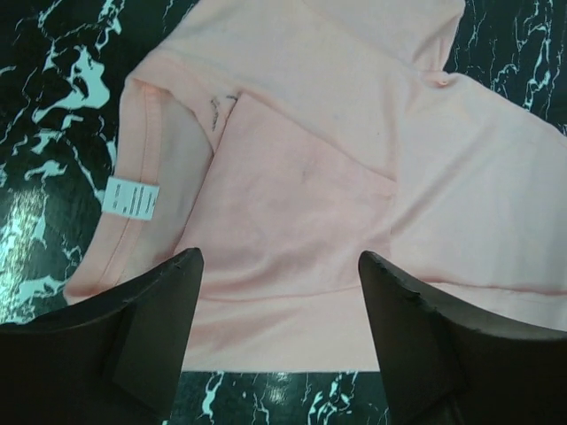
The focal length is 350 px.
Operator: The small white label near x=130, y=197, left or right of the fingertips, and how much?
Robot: The TCP must translate sideways to align with the small white label near x=130, y=197, by 10.8 centimetres left.
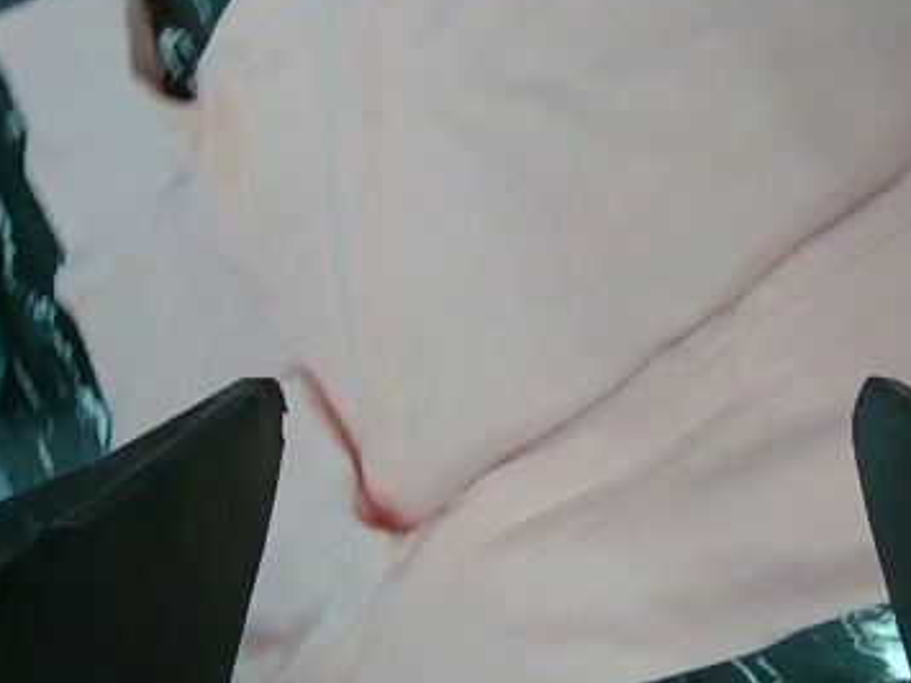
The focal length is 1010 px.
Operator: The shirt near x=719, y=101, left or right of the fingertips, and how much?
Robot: The TCP must translate sideways to align with the shirt near x=719, y=101, by 4.6 centimetres right.
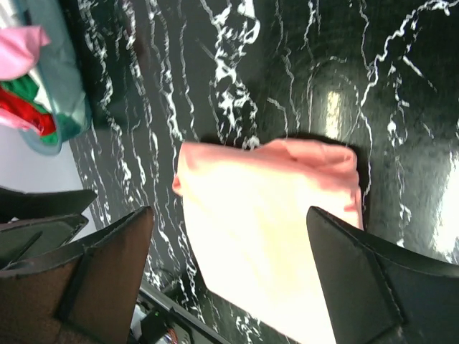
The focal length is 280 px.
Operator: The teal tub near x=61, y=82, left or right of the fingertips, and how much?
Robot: The TCP must translate sideways to align with the teal tub near x=61, y=82, by 27.1 centimetres left.
